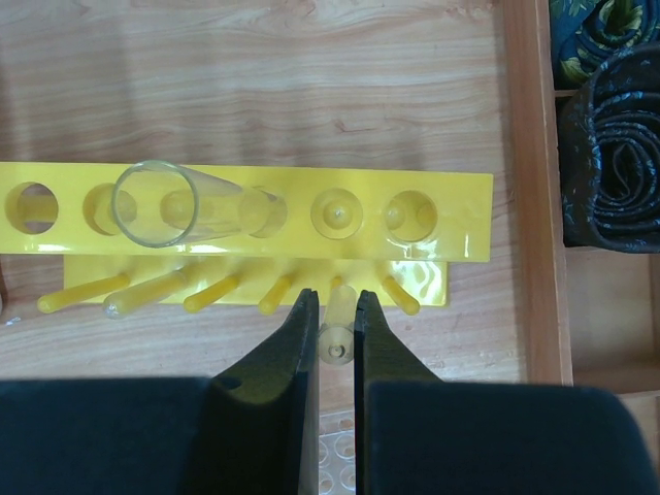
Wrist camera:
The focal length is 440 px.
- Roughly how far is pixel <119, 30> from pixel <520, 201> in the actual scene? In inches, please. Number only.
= 10.5
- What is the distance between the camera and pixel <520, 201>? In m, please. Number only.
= 0.267
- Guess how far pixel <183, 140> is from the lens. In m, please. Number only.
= 0.278
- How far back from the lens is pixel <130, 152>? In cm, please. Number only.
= 28.0
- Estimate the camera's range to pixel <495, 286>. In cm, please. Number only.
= 27.9
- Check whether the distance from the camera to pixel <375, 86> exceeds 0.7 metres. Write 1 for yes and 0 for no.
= 0
